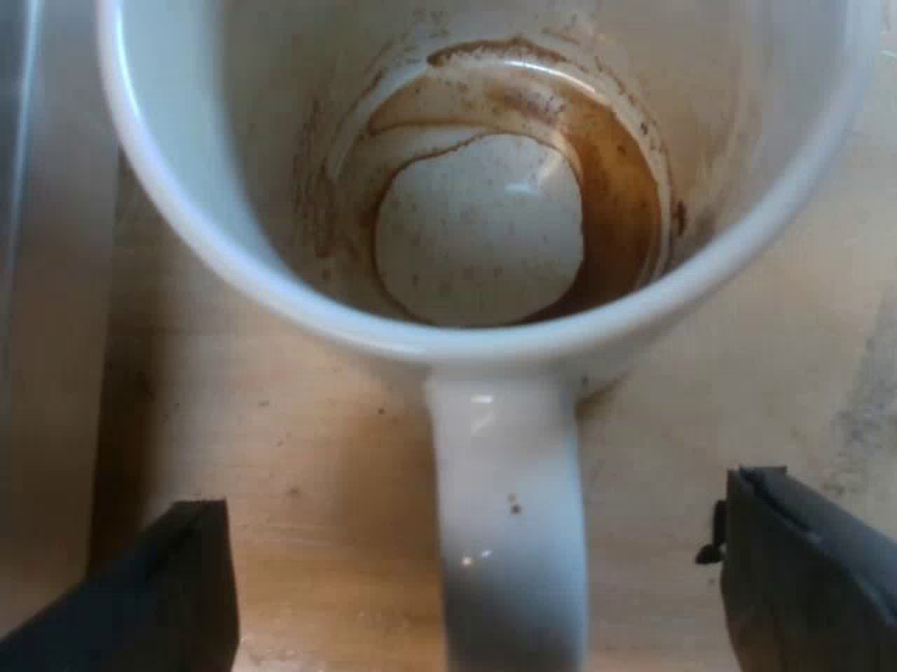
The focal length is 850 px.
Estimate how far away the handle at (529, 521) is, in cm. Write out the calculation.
True size: about 1.6 cm
Edges: (440, 528), (582, 517)
Size in pixels = sqrt((582 - 440)^2 + (528 - 517)^2) = 142 px
Depth = focal length * true size / size in pixels = 850 * 1.6 / 142 = 9.6 cm
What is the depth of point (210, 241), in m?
0.09
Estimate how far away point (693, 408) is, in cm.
17.7
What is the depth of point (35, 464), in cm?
14.1
